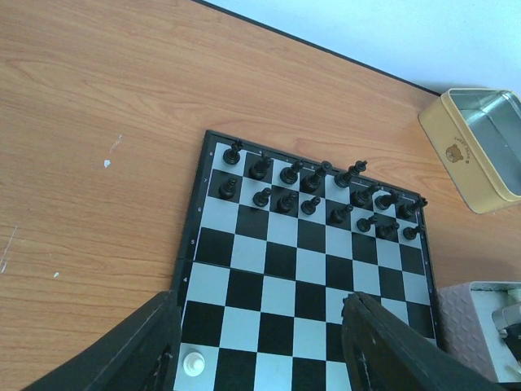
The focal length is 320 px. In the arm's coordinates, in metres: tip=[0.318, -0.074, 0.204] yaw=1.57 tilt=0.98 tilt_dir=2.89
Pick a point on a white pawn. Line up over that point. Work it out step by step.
White pawn: at (194, 360)
Going straight down, the gripper lands at: (180, 348)
Offset right in the picture: about 0.010 m
Offset up in the picture: about -0.008 m
Picture right, in the arm's axes = (cos(yaw), sin(yaw)) = (cos(1.57), sin(1.57)) = (0.001, 1.000)
Picture up, in the arm's axes = (-sin(yaw), cos(yaw)) = (-1.000, 0.001)
Move = offset right * picture right + offset up * picture up = 0.010 * (0.001, 1.000) + (-0.008) * (-1.000, 0.001) = (0.008, 0.010) m
Target = tip + move = (0.318, -0.074) + (0.008, 0.010) = (0.326, -0.064) m
Length of the move = sqrt(0.008^2 + 0.010^2) = 0.013 m
Already lined up (within 0.02 m)? 0.013 < 0.02, so yes
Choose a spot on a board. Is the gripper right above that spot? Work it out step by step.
Board: at (264, 276)
Going straight down, the gripper lands at: (180, 348)
Offset right in the picture: about 0.067 m
Offset up in the picture: about 0.060 m
Picture right, in the arm's axes = (cos(yaw), sin(yaw)) = (cos(1.57), sin(1.57)) = (0.001, 1.000)
Picture up, in the arm's axes = (-sin(yaw), cos(yaw)) = (-1.000, 0.001)
Move = offset right * picture right + offset up * picture up = 0.067 * (0.001, 1.000) + 0.060 * (-1.000, 0.001) = (-0.060, 0.067) m
Target = tip + move = (0.318, -0.074) + (-0.060, 0.067) = (0.258, -0.007) m
Length of the move = sqrt((-0.060)^2 + 0.067^2) = 0.090 m
Lined up (within 0.02 m)? 0.090 >= 0.02, so no
